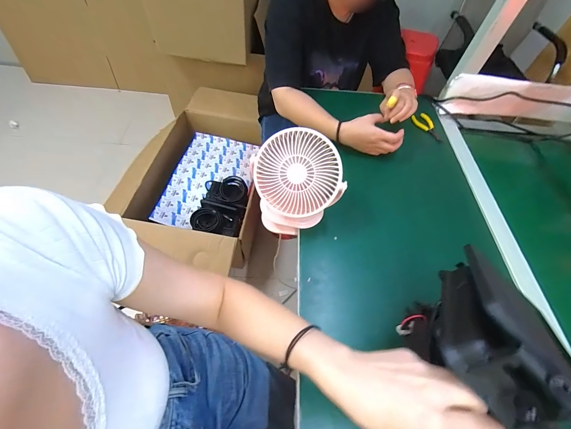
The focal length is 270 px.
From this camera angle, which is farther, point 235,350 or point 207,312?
point 235,350

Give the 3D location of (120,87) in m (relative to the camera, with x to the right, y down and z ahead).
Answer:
(-1.219, -0.939, 1.973)

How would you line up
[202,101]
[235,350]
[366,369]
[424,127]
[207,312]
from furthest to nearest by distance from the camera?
[202,101] → [424,127] → [235,350] → [207,312] → [366,369]

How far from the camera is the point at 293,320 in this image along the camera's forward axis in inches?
13.36

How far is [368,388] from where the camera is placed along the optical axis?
0.251 m

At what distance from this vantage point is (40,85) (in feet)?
6.135

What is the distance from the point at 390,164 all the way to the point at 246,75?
44.81 inches

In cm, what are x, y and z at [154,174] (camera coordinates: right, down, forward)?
(-80.7, -24.5, 164.5)

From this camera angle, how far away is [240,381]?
486 millimetres

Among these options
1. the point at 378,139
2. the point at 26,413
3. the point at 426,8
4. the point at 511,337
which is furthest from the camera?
the point at 426,8

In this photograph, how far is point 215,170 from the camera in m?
1.310

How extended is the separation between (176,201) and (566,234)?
1.403 meters

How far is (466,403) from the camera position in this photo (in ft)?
0.765

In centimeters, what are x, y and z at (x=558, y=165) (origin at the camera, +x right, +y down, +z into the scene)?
(81.7, -14.6, 79.8)

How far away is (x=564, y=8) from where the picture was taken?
1.454 m

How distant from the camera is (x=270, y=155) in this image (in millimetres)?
464

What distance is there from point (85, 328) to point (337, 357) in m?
0.229

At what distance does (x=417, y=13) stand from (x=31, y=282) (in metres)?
2.031

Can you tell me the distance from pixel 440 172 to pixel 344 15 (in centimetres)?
49.6

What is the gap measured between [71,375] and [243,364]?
372 mm

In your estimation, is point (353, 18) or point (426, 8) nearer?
point (353, 18)

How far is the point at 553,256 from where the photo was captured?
2.731 ft

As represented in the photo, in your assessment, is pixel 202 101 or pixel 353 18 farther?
pixel 202 101
